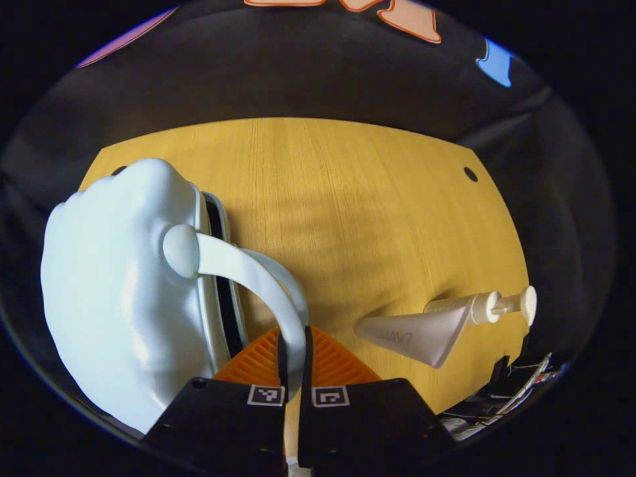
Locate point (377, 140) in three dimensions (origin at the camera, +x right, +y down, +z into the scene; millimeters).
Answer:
(134, -240, 404)

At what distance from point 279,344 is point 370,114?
0.516 meters

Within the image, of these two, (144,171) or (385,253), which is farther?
(385,253)

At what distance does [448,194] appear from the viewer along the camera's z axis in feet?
1.289

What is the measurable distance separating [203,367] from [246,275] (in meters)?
0.084

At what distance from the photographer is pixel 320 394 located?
6.4cm

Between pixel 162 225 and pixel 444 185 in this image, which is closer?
pixel 162 225

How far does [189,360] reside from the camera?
0.098 m

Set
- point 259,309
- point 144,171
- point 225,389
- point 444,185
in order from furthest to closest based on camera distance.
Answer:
point 444,185
point 259,309
point 144,171
point 225,389

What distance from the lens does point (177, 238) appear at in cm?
10.9

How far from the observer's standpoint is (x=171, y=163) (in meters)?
0.287

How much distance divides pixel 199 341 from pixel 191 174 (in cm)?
29.1

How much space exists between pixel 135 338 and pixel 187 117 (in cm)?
45.8

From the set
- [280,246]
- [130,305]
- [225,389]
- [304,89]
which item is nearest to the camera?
[225,389]

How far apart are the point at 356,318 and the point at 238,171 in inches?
11.74

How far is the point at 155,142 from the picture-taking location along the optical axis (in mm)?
295

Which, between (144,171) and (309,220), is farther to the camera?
(309,220)

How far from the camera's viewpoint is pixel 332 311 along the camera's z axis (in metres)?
0.251

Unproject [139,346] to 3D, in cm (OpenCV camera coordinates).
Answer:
(-10.7, 7.5, 7.8)

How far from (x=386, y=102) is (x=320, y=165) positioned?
0.841ft

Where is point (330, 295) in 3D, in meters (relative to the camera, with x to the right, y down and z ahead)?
(0.016, 0.081, 0.259)

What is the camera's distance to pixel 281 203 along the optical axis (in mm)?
294

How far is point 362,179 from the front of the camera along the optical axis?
346 millimetres
